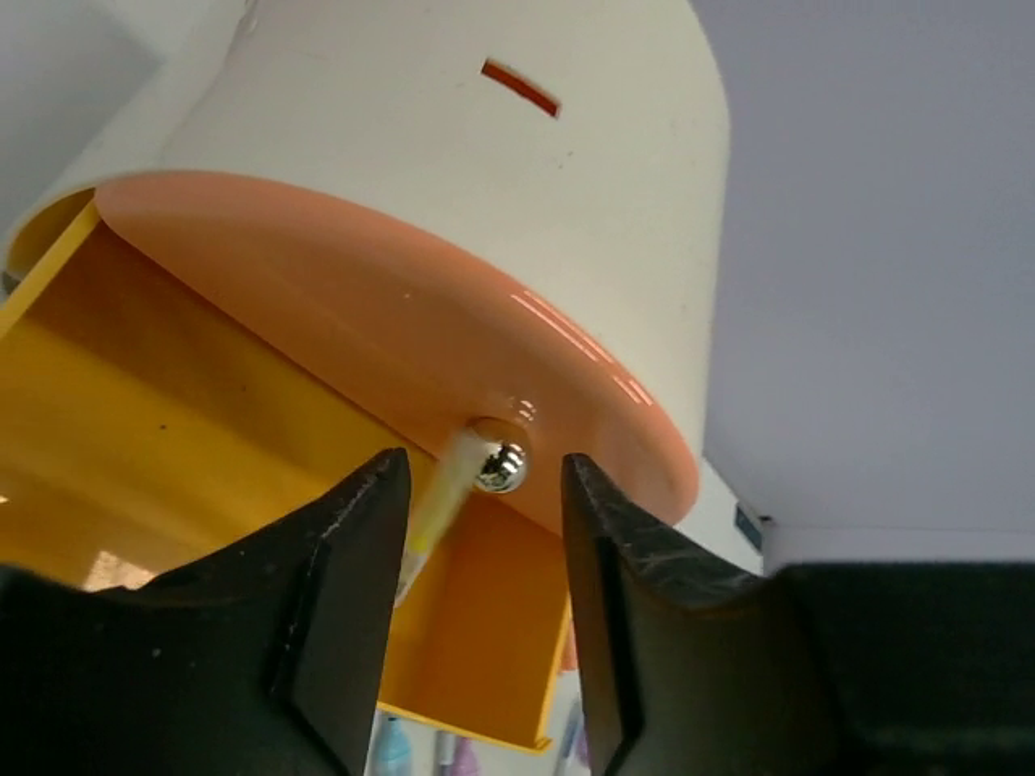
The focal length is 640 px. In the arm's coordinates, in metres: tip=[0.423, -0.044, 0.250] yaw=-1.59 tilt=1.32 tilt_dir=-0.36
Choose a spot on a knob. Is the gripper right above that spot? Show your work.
Knob: pixel (500, 466)
Spot straight below the gripper: (214, 499)
Gap right in the image: about 0.024 m
Gap up in the image: about 0.003 m
Image right, in the arm's axes = (cos(yaw), sin(yaw)) = (cos(-1.59), sin(-1.59)) = (-0.019, -1.000)
Image up, in the arm's axes = (-sin(yaw), cos(yaw)) = (1.000, -0.019)
Move = gap right * image right + gap up * image up = 0.024 * (-0.019, -1.000) + 0.003 * (1.000, -0.019) = (0.003, -0.024) m
Goal = tip + move = (0.423, -0.044) + (0.003, -0.024) = (0.426, -0.068) m
Length of the move = sqrt(0.003^2 + (-0.024)^2) = 0.024 m
Lined up (within 0.02 m)? 0.024 >= 0.02, so no
